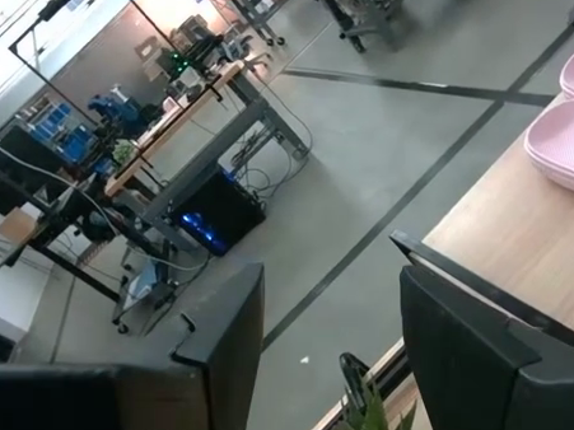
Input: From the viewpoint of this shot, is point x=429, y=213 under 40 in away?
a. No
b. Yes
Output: a.
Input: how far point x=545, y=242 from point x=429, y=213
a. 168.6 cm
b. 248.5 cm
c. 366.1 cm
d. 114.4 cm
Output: a.
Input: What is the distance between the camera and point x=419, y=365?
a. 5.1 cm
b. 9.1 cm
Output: b.
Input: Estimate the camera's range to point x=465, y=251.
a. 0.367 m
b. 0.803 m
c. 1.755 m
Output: a.
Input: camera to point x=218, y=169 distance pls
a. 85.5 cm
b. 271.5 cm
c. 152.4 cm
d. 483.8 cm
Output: b.
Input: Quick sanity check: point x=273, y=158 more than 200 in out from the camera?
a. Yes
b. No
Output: b.
